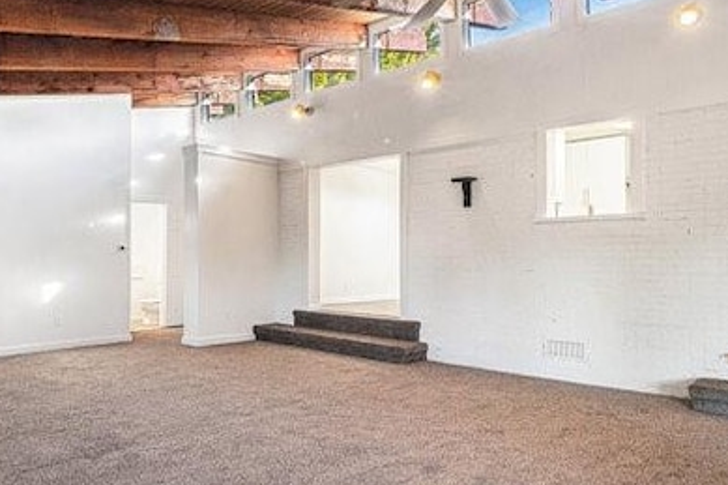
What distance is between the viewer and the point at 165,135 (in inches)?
396

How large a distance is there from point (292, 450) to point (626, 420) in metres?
2.45

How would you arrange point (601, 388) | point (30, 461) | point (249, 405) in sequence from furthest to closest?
point (601, 388)
point (249, 405)
point (30, 461)

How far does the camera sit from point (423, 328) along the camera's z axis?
698cm

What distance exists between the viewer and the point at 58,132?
24.4ft

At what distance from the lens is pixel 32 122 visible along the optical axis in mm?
7220

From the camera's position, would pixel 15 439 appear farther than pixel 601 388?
No

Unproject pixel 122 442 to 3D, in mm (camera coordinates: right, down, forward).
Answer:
(-1529, 1267, 3733)

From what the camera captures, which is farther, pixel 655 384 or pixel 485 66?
pixel 485 66

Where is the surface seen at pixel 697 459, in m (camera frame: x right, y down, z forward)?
(1.89, 1.25, 3.69)

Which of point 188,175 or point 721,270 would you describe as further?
point 188,175

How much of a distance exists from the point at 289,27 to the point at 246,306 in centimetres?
377

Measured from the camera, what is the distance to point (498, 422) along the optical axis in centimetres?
439

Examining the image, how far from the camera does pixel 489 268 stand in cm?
644

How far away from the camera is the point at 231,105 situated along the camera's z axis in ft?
31.9

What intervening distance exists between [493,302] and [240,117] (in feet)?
16.9

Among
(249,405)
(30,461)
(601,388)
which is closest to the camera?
(30,461)

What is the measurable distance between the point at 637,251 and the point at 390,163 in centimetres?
548

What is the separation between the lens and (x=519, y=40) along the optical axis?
6279 millimetres

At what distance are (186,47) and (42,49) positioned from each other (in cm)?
167

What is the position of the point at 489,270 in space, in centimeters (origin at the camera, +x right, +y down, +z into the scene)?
(127, 29, 644)

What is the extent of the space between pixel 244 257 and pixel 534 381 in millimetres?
4210

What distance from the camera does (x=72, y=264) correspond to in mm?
7512
